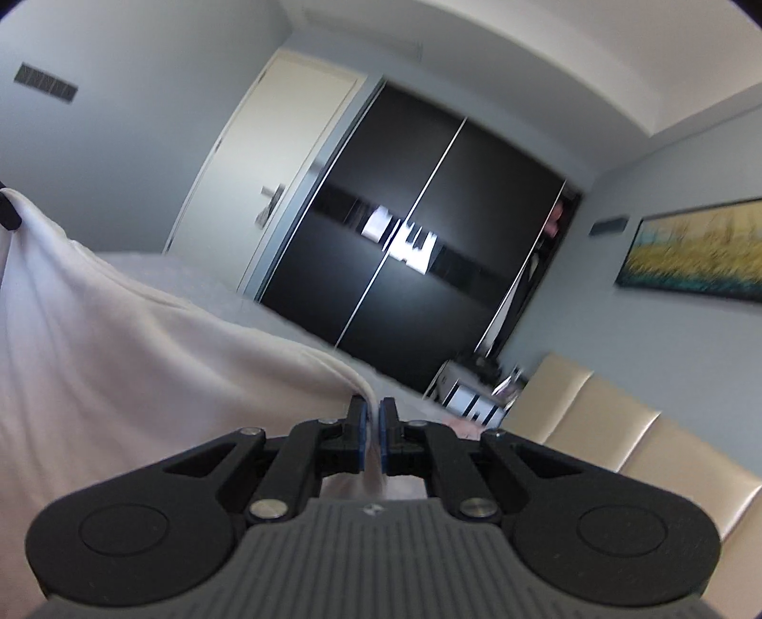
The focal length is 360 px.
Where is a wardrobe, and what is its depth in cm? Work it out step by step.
Position in the image: (400, 261)
Edge pixels: (319, 186), (507, 293)
Span in pixels = √((507 - 319)² + (293 - 186)²) = 216 px
Real span ≈ 160.6 cm
Distance from the camera = focal length × real span / span in pixels = 360 × 160.6 / 216 = 267.7 cm
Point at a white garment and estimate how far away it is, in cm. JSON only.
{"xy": [117, 374], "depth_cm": 13.4}
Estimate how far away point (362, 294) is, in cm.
260.0
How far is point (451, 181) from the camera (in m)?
2.461
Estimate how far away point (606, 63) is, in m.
1.354
